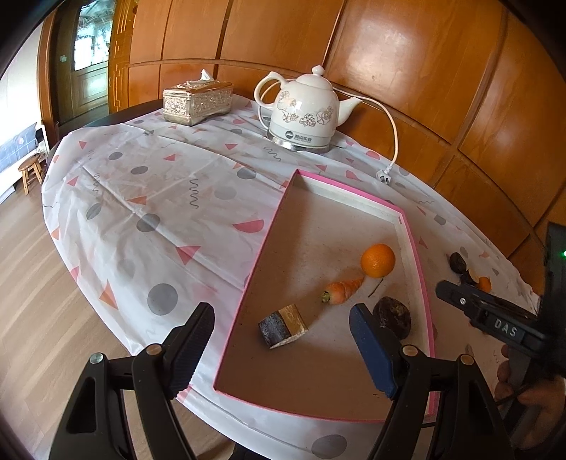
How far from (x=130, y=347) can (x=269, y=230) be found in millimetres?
185

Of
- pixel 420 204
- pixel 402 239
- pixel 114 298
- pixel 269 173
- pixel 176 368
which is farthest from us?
pixel 420 204

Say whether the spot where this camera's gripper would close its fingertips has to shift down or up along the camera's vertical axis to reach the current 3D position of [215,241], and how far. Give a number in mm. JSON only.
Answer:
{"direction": "up", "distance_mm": 40}

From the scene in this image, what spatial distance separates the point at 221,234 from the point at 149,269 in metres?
0.09

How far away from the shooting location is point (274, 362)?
157 mm

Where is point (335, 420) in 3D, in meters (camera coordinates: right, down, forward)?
(0.037, 0.119, 0.110)

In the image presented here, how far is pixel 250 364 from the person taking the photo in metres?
0.15

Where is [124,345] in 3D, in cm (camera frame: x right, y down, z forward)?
(-15.7, 9.9, 15.9)

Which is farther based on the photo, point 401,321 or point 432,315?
point 432,315

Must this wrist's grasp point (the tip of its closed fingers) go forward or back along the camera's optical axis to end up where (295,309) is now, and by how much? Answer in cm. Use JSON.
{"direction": "forward", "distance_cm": 3.4}

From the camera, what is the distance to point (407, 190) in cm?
44.9

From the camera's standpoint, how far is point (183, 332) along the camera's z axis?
81mm

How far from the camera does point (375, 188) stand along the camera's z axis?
375 mm

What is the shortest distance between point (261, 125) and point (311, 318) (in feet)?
1.58

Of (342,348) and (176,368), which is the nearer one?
(176,368)

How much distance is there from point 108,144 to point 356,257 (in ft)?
1.77

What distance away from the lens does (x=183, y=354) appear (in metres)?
0.07

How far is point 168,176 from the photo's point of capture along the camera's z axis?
11.44 inches

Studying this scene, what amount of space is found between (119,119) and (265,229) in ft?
2.01

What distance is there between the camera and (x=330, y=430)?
0.13m

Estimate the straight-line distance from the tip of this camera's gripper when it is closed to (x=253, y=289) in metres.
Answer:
0.07

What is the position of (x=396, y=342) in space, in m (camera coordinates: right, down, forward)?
(0.048, 0.040, 0.075)

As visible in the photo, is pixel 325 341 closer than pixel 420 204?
Yes

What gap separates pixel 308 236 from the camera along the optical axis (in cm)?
25.9

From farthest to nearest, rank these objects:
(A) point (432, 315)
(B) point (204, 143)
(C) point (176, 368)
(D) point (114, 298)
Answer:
(B) point (204, 143)
(A) point (432, 315)
(D) point (114, 298)
(C) point (176, 368)

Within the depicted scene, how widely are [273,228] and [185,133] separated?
0.35 m

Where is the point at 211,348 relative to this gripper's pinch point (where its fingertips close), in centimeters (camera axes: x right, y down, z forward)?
(-5.7, 4.8, 2.7)
